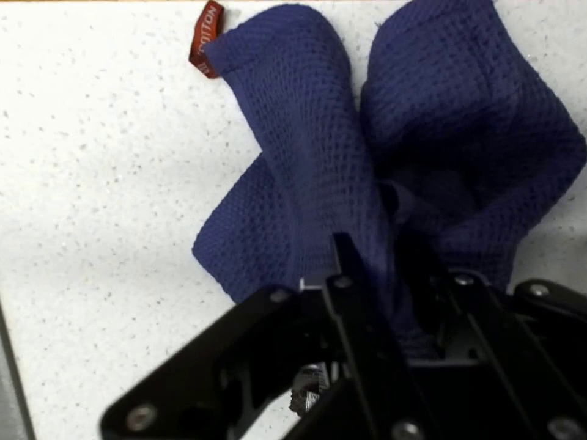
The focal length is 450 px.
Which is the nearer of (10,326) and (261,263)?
(261,263)

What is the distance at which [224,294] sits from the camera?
0.275 m

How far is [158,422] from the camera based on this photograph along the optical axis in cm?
8.1

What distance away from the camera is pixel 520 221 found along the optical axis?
0.179 meters

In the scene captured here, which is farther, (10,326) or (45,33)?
(10,326)

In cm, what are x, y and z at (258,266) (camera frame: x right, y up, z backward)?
(-1.6, -2.2, -20.7)

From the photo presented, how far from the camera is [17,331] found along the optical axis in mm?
295

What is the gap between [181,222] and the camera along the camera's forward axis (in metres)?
0.261

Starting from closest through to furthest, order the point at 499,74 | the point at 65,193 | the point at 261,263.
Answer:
the point at 499,74
the point at 261,263
the point at 65,193

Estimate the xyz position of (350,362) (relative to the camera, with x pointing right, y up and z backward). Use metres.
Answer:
(0.011, -0.028, -0.089)

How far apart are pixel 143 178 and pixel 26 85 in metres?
0.075

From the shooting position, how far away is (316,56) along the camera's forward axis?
0.610 feet

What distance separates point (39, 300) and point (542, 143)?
0.294 meters

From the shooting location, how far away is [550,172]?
184 millimetres

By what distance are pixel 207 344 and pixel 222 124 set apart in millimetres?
160

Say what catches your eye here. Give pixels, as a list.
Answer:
- cloth (304, 146)

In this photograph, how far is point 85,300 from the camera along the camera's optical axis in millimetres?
283

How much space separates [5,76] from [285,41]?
0.153 m
